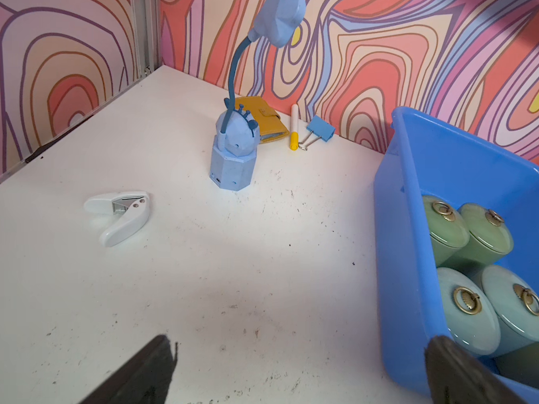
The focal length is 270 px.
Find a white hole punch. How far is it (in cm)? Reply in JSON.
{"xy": [132, 218], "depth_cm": 28.2}
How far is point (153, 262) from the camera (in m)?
0.284
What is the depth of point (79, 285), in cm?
25.0
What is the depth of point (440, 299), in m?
0.210
